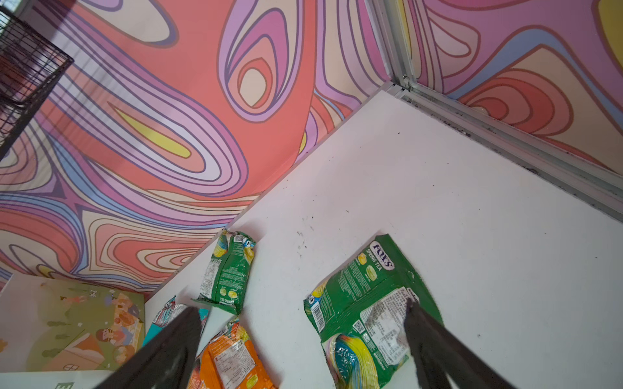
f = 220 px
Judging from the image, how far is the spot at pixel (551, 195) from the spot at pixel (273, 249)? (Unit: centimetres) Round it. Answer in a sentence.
The actual distance between the spot at pixel (551, 195) and the spot at pixel (273, 249) is close to 41 centimeters.
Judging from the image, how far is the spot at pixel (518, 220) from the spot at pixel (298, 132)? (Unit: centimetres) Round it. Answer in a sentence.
The actual distance between the spot at pixel (518, 220) and the spot at pixel (298, 132) is close to 40 centimeters.
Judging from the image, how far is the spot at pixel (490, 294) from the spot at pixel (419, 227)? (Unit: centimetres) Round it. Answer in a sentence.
The actual distance between the spot at pixel (490, 294) and the spot at pixel (419, 227) is close to 10 centimeters.
